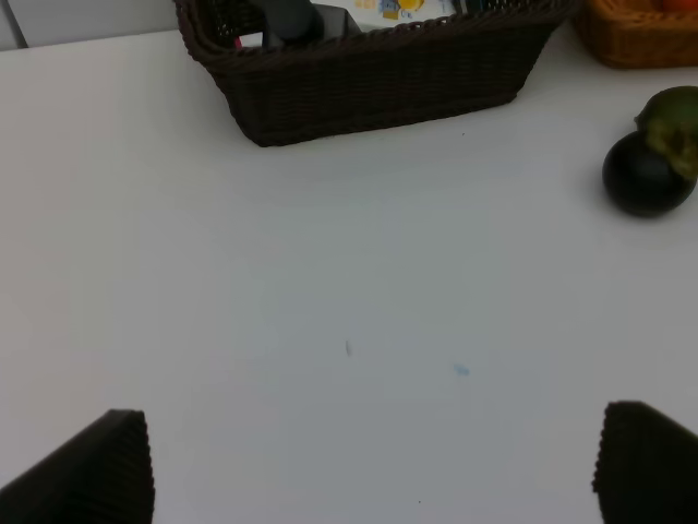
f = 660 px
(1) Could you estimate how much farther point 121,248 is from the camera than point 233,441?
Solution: 8.4 cm
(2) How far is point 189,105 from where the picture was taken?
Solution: 56.0 cm
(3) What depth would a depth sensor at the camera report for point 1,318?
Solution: 43.5 cm
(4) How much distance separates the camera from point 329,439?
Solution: 38.7 cm
